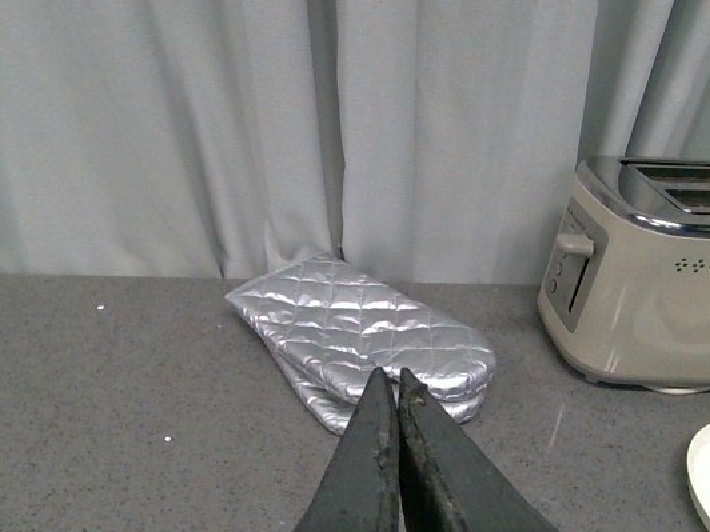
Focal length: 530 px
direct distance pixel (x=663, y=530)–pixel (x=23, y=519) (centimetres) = 47.5
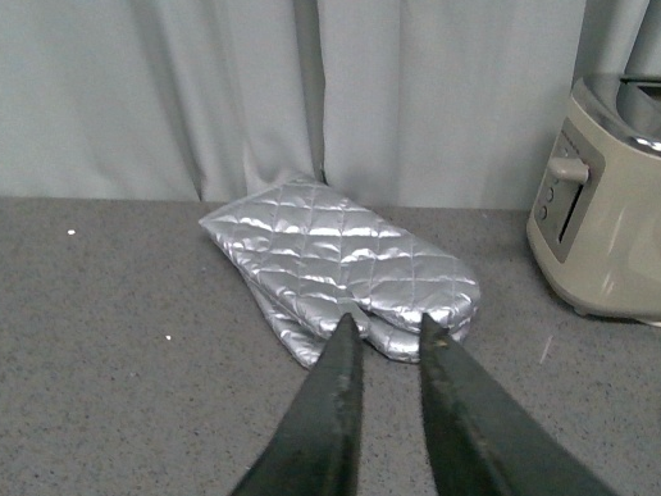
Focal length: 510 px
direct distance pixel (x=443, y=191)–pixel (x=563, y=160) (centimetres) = 20.1
